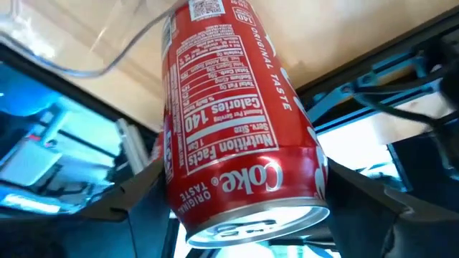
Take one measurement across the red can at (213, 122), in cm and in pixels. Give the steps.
Physical size ~ 5.6 cm
Edge pixels: (164, 128), (304, 111)
Size in the image = sqrt((304 - 164)**2 + (128 - 111)**2) = 141 px
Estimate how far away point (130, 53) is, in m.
0.264
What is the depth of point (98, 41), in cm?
25.5
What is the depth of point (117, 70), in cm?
28.6
